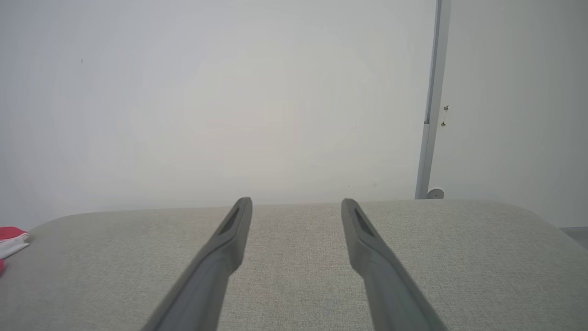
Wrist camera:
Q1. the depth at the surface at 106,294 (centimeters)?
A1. 29.8 cm.

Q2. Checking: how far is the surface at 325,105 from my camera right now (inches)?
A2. 20.0 in.

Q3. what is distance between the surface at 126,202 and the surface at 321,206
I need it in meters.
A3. 0.592 m.

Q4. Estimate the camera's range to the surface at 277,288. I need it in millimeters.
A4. 269 mm.

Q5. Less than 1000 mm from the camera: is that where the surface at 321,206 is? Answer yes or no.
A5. Yes.

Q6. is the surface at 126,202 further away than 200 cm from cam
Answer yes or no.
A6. No.

